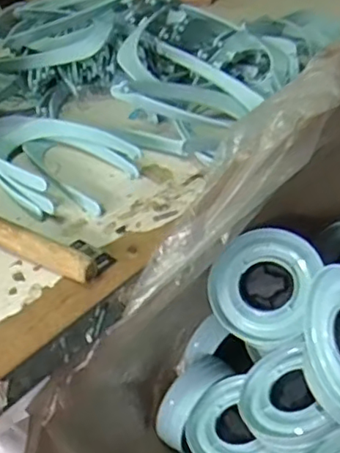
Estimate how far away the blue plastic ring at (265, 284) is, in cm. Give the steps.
Endpoints: (258, 228), (258, 357)
Physical span ≈ 15.2 cm
Span in pixels = 357 − 228 = 129 px
Focal length ≈ 580 px
Distance = focal length × physical span / span in pixels = 580 × 15.2 / 129 = 68.3 cm
